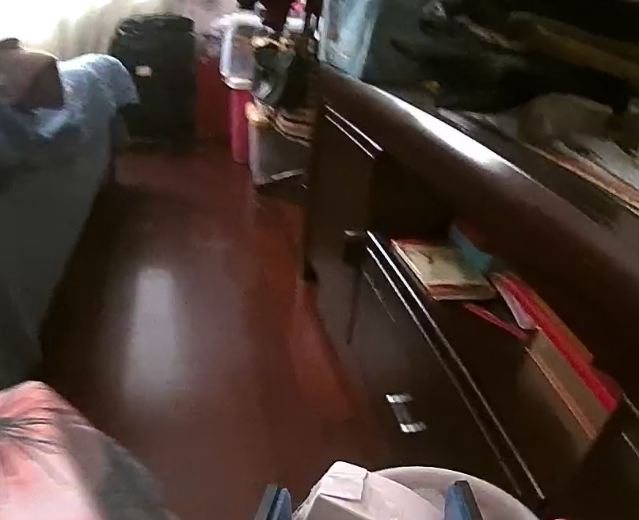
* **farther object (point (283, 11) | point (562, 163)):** point (283, 11)
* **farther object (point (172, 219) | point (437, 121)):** point (172, 219)
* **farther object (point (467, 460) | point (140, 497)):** point (467, 460)
